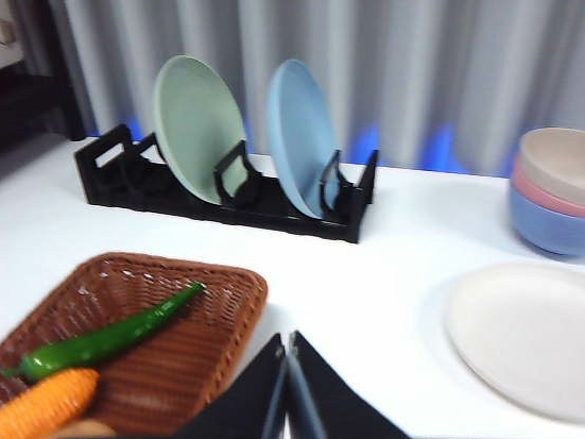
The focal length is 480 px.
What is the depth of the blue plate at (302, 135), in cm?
58.5
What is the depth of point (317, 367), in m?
0.107
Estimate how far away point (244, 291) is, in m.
0.454
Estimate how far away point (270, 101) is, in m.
0.536
